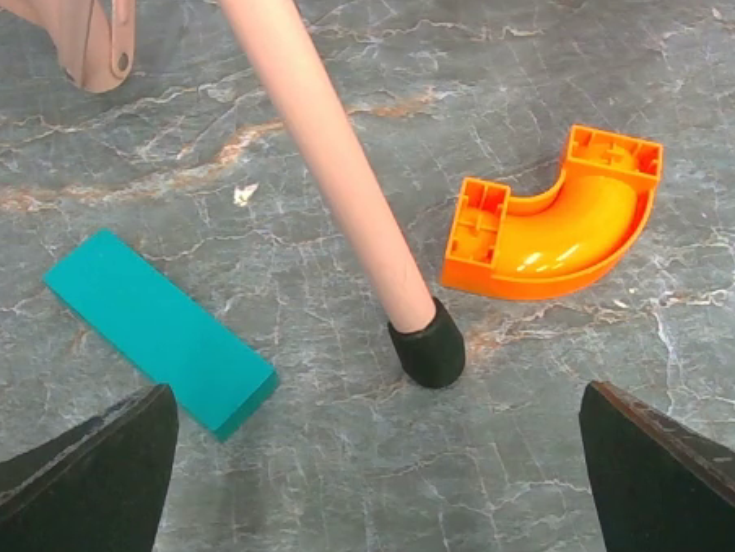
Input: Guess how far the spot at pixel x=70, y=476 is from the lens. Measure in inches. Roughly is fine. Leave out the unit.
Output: 4
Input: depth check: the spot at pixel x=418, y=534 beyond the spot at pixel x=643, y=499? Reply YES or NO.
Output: YES.
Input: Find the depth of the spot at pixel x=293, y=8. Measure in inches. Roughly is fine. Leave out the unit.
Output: 5
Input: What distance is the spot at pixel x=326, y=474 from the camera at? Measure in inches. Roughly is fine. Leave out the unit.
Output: 8
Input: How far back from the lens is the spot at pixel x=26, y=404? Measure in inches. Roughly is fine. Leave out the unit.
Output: 8
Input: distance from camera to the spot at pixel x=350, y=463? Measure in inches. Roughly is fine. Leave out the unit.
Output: 8
